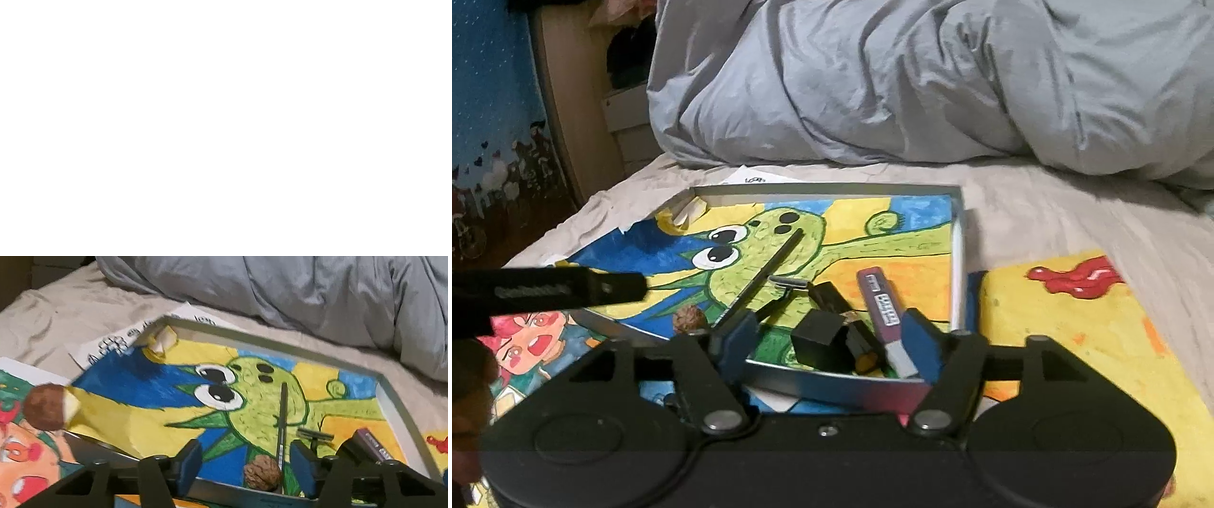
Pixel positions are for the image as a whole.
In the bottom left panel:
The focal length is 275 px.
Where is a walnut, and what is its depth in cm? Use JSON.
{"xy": [263, 472], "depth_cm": 20.6}
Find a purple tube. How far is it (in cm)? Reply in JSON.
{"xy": [374, 443], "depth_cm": 27.5}
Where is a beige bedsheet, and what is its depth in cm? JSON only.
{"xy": [42, 310], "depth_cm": 36.6}
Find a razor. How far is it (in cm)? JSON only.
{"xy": [316, 435], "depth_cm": 27.8}
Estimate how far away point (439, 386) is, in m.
0.508
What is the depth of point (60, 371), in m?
0.268
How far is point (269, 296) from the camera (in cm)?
51.7
